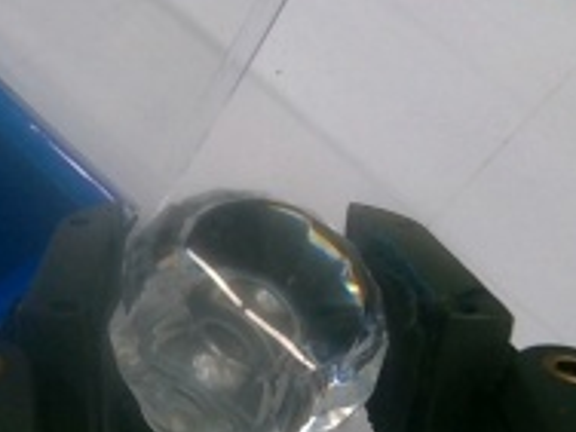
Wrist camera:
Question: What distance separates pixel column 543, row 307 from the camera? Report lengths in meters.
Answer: Around 0.205 meters.

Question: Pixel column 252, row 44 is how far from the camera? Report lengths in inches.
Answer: I'd say 8.9 inches.

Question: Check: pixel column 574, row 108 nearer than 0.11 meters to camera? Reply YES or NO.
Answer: NO

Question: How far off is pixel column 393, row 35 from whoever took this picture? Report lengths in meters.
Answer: I'd say 0.250 meters.

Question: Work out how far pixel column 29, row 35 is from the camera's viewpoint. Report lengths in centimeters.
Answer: Somewhere near 19.9 centimeters.

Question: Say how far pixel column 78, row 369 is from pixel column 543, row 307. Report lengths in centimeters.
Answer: Somewhere around 16.4 centimeters.

